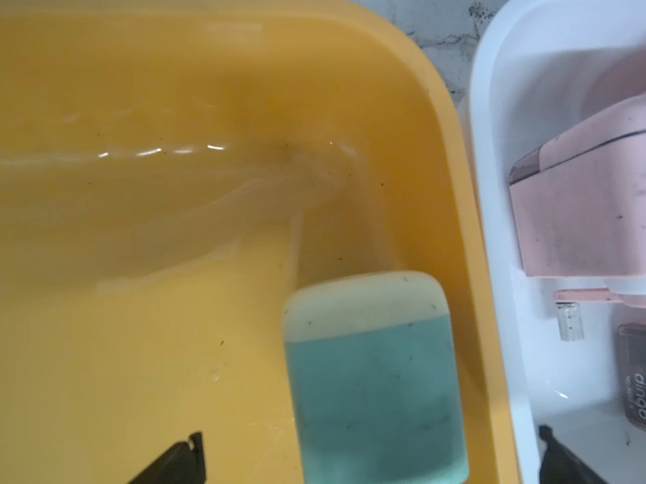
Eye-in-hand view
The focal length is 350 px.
Seen from the wrist camera, the label at [639, 397] is offset from the fingertips by 5.9 in to the right.
The approach-axis offset between the TCP and the label at [639, 397] is 3.0 in.
